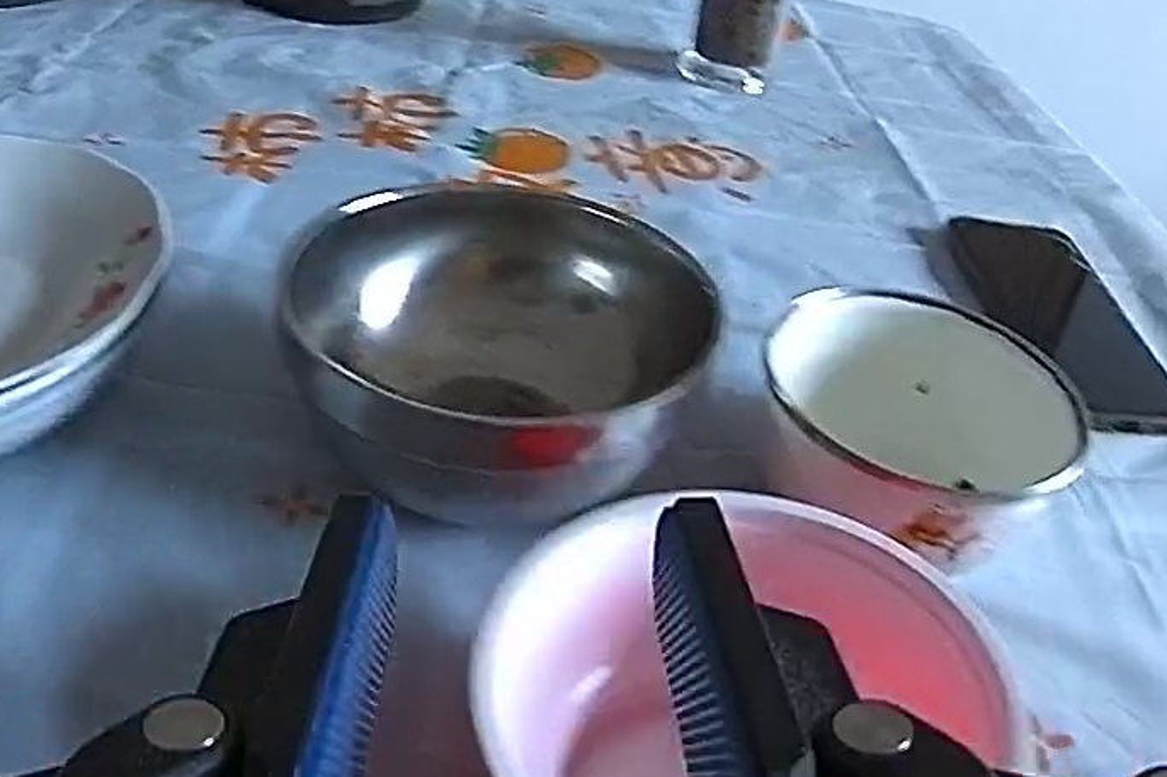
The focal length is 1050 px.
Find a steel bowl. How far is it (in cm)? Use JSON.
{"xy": [497, 337], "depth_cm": 32.8}
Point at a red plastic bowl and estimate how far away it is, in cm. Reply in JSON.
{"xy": [603, 735], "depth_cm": 22.8}
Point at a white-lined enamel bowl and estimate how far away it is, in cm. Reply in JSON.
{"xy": [922, 403], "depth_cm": 34.7}
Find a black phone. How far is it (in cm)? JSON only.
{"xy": [1070, 293], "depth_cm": 44.4}
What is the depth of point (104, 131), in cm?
50.4
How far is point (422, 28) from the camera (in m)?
0.698
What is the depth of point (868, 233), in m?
0.492
